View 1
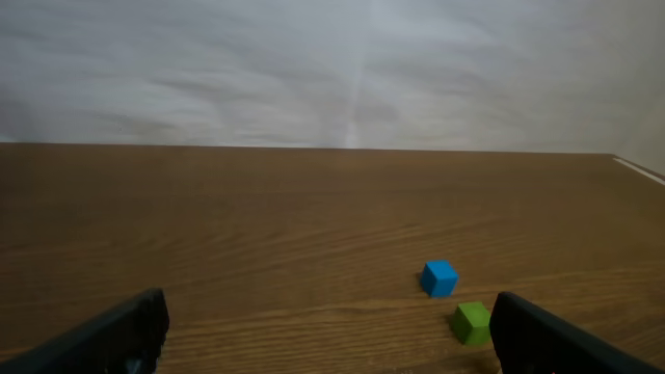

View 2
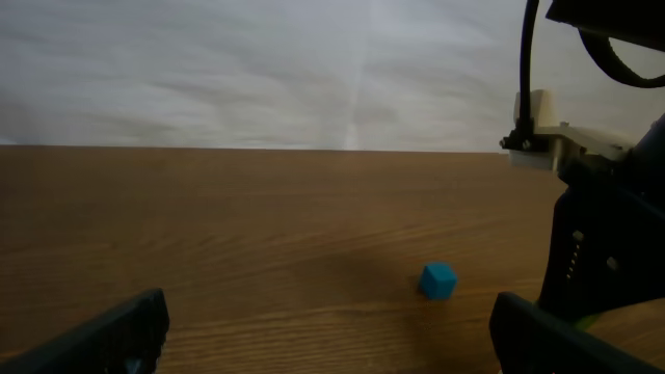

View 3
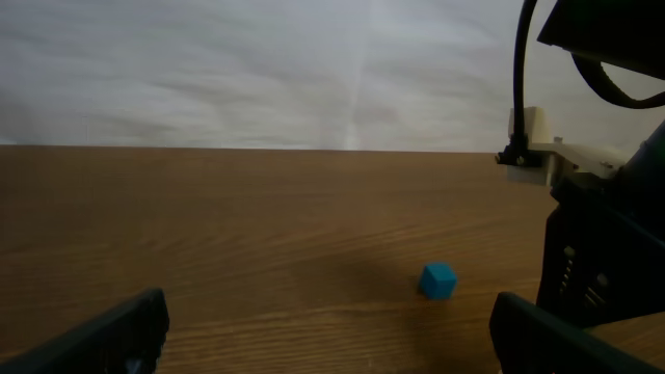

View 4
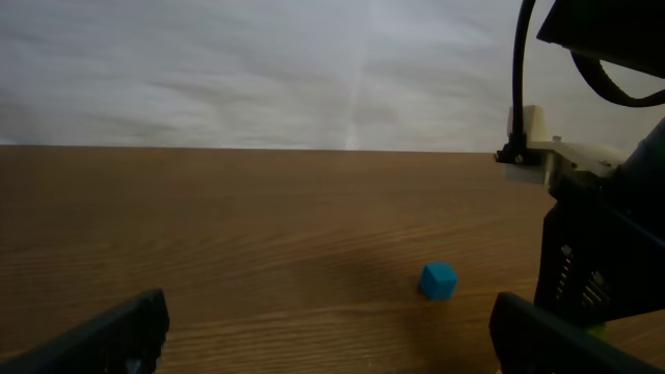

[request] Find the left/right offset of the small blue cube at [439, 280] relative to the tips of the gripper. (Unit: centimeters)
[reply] right: 10.5 cm
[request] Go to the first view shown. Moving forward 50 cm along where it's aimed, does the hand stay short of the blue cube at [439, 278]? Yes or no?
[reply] no
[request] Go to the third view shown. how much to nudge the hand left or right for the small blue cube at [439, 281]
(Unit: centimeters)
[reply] right: 10.5 cm
